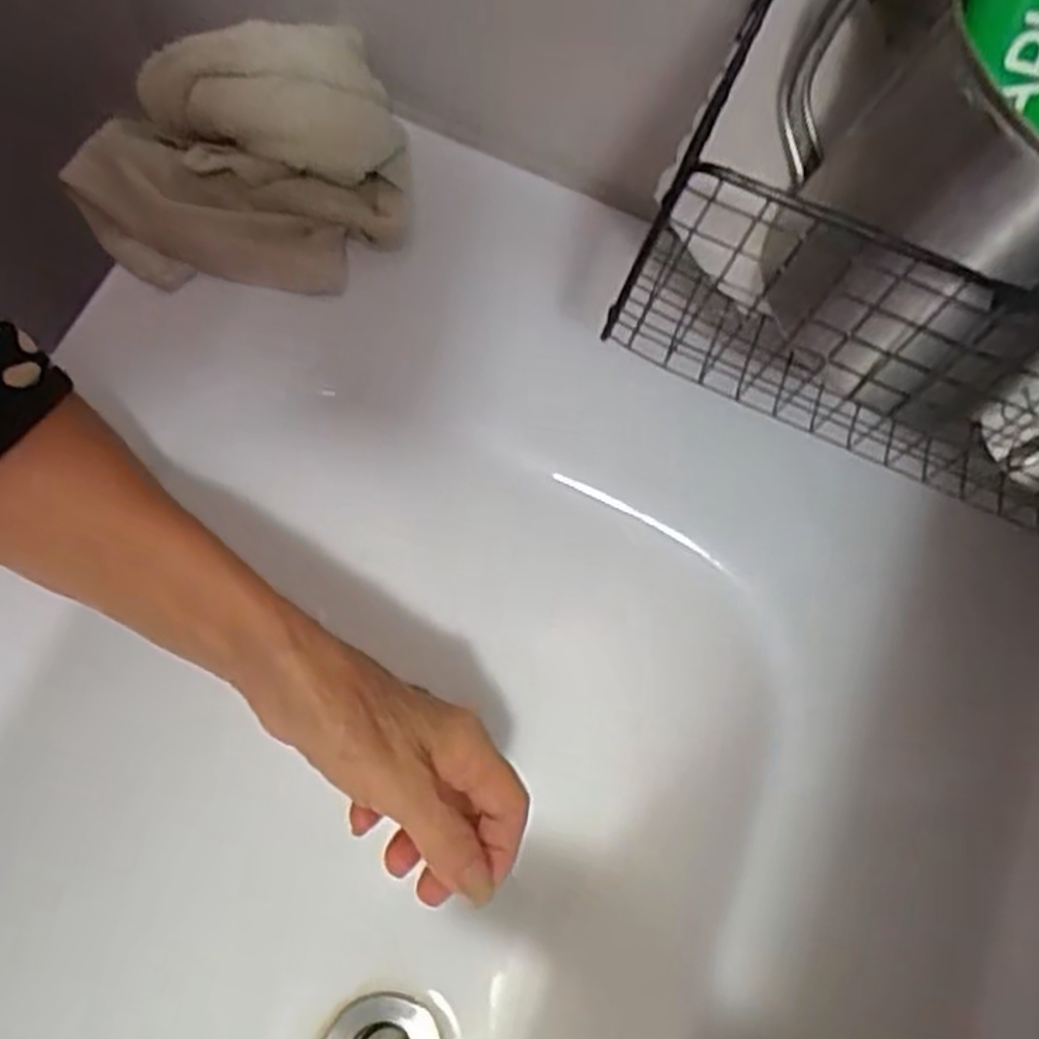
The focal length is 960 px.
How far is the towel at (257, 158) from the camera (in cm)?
42.8
